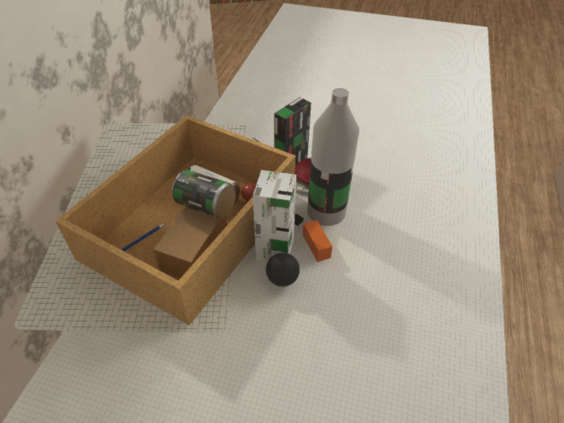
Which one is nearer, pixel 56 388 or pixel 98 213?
pixel 56 388

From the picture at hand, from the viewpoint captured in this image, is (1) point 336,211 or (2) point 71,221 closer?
(2) point 71,221

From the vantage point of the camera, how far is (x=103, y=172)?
112.9cm

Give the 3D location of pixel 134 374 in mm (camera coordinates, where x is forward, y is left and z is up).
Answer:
(778, 253, -280)

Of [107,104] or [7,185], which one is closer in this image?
[7,185]

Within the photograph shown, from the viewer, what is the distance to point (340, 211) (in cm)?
99.4

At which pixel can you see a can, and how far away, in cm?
[204, 194], 87.7 cm

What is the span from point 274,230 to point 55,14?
777 mm

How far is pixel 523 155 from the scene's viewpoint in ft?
8.360

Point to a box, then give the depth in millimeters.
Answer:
[293, 128], 1045 millimeters

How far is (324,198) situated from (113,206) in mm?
449

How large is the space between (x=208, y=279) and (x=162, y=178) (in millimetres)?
352

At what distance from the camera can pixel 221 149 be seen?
3.578 feet

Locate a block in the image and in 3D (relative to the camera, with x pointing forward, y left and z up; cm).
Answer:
(317, 241), at (93.6, -7.3, -6.1)

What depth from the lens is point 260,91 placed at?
1.390 meters

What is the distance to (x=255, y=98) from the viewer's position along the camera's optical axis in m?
1.361

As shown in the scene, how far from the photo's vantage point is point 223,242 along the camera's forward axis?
2.745 feet

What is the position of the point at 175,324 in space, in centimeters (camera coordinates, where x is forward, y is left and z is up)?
(84.4, 19.7, -21.0)

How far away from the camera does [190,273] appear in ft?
2.552

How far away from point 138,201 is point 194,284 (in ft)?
1.094
